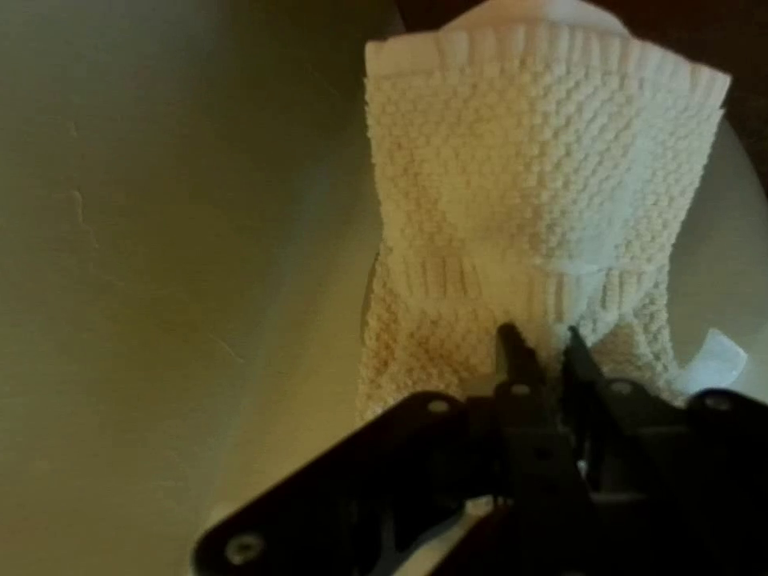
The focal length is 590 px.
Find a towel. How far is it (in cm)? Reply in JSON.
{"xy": [536, 161], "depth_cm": 14.6}
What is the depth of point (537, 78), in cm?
14.0
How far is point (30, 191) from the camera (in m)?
0.34
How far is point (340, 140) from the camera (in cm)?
64.0
